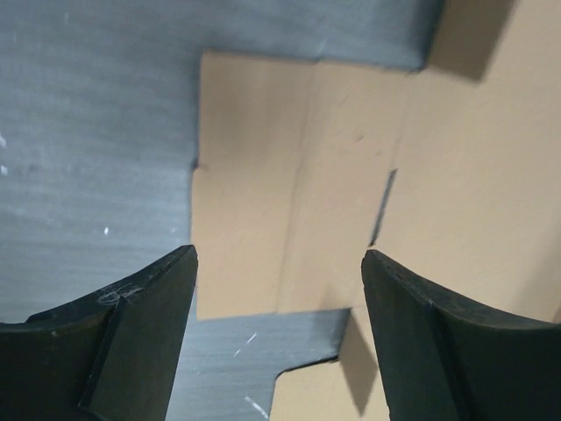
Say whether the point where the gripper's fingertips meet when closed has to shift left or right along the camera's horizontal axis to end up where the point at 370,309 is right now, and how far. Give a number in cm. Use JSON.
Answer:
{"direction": "right", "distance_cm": 3.7}

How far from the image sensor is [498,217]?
275 millimetres

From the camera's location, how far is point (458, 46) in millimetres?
171

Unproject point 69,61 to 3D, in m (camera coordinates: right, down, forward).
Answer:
(-0.095, -0.068, 0.153)

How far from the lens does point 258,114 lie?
0.19m

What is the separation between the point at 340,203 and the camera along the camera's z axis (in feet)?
0.75

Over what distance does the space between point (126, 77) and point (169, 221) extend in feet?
0.27

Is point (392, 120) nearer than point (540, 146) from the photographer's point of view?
Yes

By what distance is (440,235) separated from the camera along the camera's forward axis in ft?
0.88

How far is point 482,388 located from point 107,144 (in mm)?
180

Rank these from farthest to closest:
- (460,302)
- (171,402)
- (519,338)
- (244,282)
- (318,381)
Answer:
(318,381), (171,402), (244,282), (460,302), (519,338)

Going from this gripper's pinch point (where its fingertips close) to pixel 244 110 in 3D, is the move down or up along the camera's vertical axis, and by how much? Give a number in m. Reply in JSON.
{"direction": "up", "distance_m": 0.071}

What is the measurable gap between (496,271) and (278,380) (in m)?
0.22

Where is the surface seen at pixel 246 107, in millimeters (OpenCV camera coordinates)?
(-18, -56, 183)

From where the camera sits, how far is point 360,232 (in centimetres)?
24.5

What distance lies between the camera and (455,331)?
0.230 feet

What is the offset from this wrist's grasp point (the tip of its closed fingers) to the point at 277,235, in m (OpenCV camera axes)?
(0.000, -0.002, 0.078)

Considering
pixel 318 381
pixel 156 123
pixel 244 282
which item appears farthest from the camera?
pixel 318 381

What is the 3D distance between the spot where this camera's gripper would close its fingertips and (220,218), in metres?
0.07

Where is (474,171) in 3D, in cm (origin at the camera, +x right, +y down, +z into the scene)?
(13.9, -2.9, 24.5)

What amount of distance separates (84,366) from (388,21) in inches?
7.78

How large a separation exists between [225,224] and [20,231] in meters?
0.11

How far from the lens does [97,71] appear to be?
0.16 meters

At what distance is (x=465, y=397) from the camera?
0.07 m

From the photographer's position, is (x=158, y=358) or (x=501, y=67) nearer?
(x=158, y=358)

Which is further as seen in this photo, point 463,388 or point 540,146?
point 540,146

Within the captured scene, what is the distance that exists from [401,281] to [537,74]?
0.674 ft
